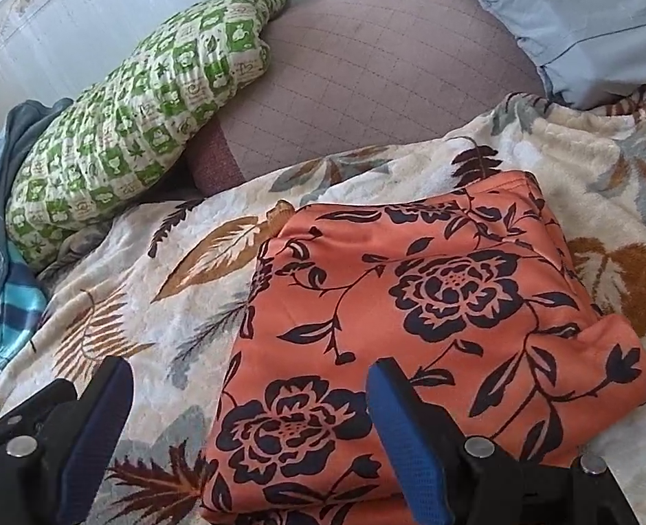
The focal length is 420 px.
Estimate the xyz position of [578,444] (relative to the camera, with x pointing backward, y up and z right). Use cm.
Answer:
(-15.3, -8.1, 12.0)

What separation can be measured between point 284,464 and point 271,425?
2.4cm

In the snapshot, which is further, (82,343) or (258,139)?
(258,139)

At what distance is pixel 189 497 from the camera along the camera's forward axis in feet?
0.80

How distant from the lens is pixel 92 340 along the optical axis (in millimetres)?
425

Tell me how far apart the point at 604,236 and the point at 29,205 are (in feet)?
2.34

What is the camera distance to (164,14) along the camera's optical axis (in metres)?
0.73

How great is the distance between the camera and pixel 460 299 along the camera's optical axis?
0.23 m

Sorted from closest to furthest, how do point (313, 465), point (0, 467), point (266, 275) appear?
point (0, 467) < point (313, 465) < point (266, 275)

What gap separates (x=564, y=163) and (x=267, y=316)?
1.041 feet

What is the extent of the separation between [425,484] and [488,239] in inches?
9.23

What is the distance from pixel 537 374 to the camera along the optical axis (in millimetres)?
164

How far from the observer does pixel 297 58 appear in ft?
1.73

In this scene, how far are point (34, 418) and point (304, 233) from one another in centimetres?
26.1

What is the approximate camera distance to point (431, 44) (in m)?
0.49

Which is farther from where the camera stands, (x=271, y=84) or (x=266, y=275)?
(x=271, y=84)

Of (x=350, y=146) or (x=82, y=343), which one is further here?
(x=350, y=146)

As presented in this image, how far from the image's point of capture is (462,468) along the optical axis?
7.7 cm

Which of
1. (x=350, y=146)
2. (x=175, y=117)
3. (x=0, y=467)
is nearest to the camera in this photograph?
(x=0, y=467)

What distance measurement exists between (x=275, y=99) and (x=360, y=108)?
0.380 feet

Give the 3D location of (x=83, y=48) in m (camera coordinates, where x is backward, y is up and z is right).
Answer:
(-0.771, 0.503, -0.536)

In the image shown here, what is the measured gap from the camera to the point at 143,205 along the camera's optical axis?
22.96 inches

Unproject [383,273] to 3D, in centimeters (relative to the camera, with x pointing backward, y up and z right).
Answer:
(-27.6, -0.8, 4.0)
